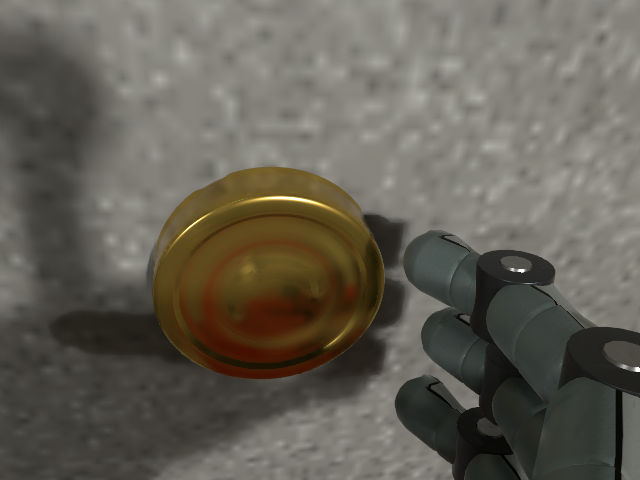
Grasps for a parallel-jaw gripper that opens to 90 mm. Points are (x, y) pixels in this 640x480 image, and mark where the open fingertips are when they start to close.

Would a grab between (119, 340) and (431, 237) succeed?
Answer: Yes

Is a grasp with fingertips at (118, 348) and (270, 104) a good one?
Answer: No

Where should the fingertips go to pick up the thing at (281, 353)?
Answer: [[114, 297], [414, 249]]

